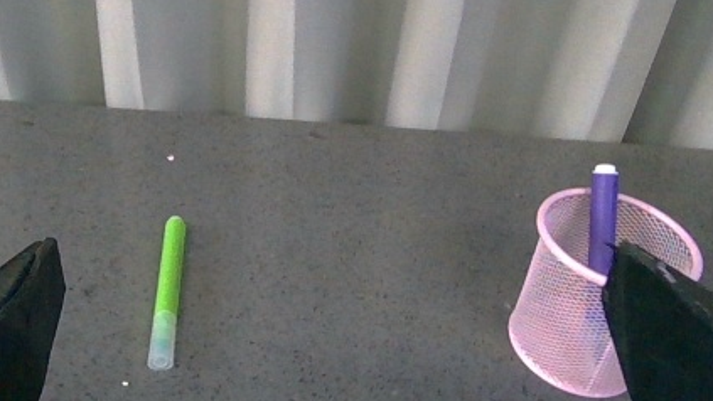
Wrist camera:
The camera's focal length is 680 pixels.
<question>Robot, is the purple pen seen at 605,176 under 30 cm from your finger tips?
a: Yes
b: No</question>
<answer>b: No</answer>
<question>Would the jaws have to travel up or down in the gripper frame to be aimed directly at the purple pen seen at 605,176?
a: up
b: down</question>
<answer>b: down</answer>
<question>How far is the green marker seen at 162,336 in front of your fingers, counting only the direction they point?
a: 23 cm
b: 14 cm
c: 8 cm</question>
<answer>a: 23 cm</answer>
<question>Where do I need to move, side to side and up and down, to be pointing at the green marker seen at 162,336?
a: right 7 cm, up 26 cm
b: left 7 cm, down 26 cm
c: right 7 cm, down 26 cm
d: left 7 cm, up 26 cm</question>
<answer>b: left 7 cm, down 26 cm</answer>
